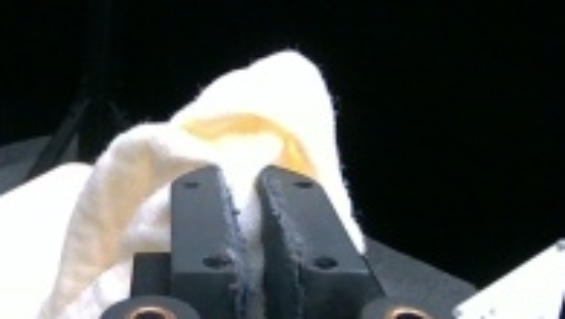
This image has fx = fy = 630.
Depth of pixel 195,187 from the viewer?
About 107 millimetres.

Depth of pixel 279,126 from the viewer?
About 130 millimetres.

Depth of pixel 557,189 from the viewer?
About 1257 millimetres.

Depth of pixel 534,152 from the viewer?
About 1258 millimetres.

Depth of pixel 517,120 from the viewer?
About 1255 millimetres.

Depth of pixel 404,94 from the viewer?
About 1340 millimetres.

